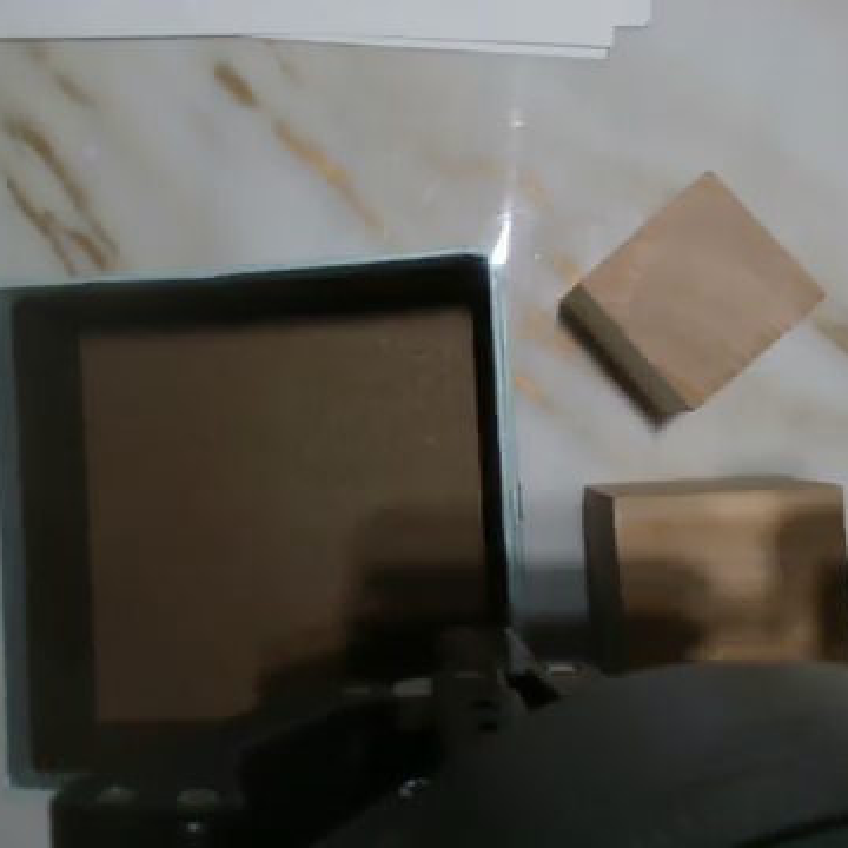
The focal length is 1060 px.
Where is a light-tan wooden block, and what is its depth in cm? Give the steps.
Position in the image: (700, 293)
Edge pixels: (634, 236), (746, 364)
Apparent span = sqrt((746 - 634)^2 + (364 - 236)^2) = 170 px
Real span ≈ 4.7 cm
Depth = focal length * real span / apparent span = 1060 * 4.7 / 170 = 29.3 cm
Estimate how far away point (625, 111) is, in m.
0.35
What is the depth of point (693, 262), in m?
0.30
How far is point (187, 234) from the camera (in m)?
0.37
